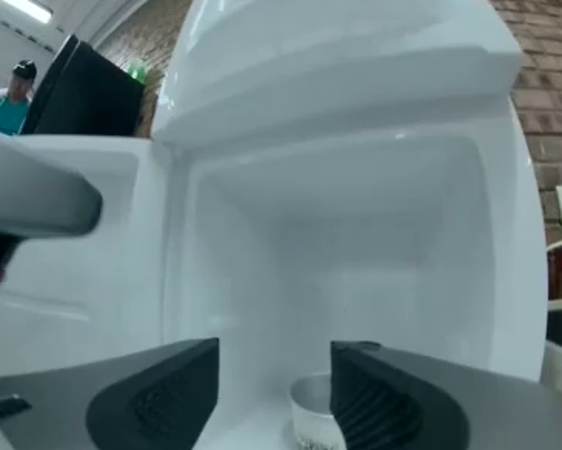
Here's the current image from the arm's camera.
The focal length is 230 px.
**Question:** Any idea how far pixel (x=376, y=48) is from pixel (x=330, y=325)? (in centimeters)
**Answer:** about 30.6 centimeters

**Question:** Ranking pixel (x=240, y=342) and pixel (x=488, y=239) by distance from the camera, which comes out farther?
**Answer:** pixel (x=240, y=342)

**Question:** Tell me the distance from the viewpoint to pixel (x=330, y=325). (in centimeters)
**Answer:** about 30.1 centimeters

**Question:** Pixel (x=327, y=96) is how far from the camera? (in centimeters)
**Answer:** about 14.6 centimeters

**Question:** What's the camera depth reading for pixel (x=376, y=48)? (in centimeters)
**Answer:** about 11.2 centimeters

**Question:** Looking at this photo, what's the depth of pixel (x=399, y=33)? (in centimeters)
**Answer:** about 10.6 centimeters

